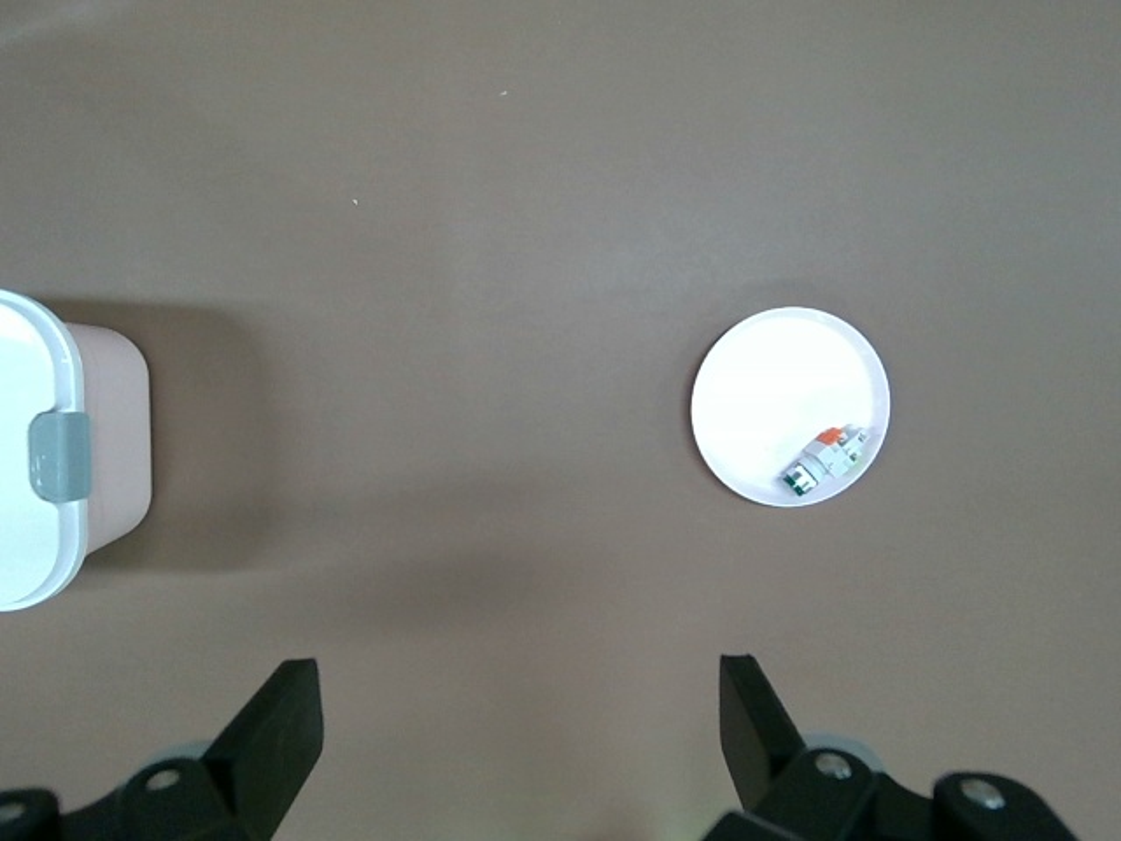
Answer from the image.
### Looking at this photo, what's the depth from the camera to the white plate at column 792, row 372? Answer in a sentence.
The camera is separated from the white plate at column 792, row 372 by 0.632 metres.

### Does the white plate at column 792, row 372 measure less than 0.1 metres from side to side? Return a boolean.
false

